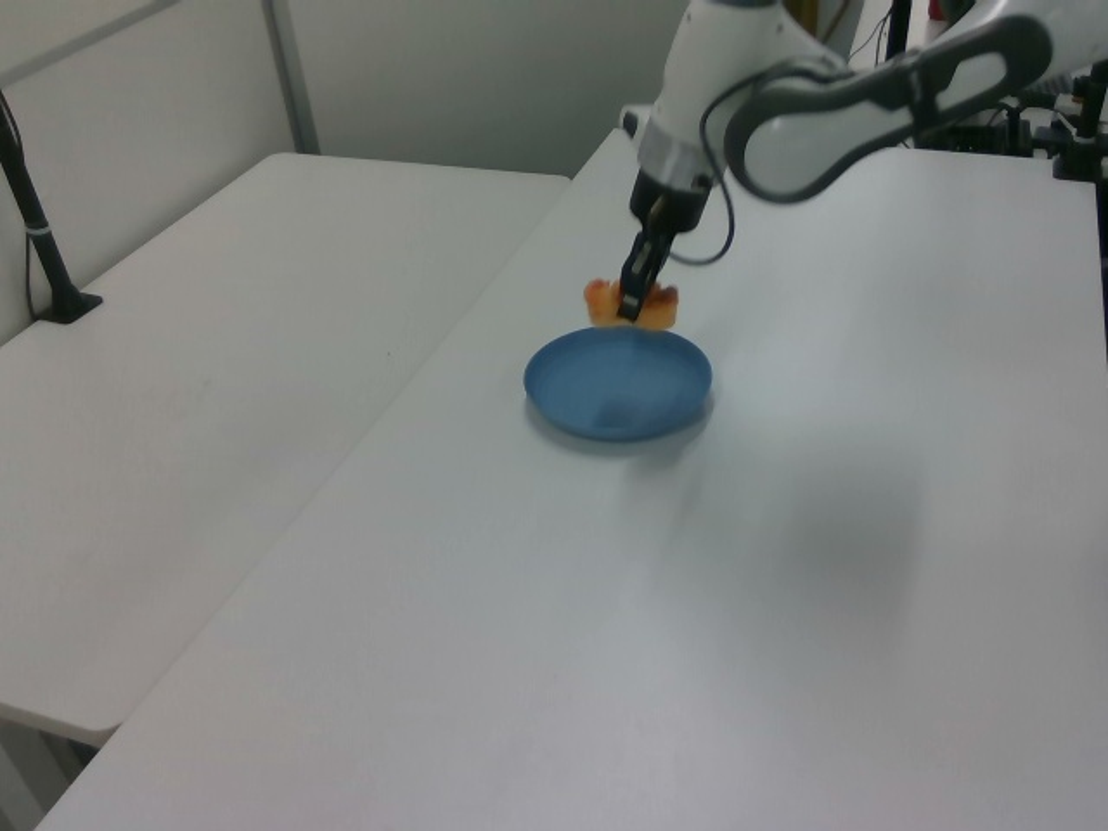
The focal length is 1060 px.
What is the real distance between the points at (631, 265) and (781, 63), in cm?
23.8
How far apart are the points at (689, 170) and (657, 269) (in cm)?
12.9
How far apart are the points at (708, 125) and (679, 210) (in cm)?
9.4
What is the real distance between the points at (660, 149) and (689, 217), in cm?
8.0
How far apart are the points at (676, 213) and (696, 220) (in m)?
0.031
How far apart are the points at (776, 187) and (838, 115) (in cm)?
7.7
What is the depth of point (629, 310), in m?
1.139
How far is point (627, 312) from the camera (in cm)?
114.4
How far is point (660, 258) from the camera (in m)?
1.090
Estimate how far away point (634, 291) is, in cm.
110.3
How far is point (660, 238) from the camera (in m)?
1.063
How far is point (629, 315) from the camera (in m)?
1.143
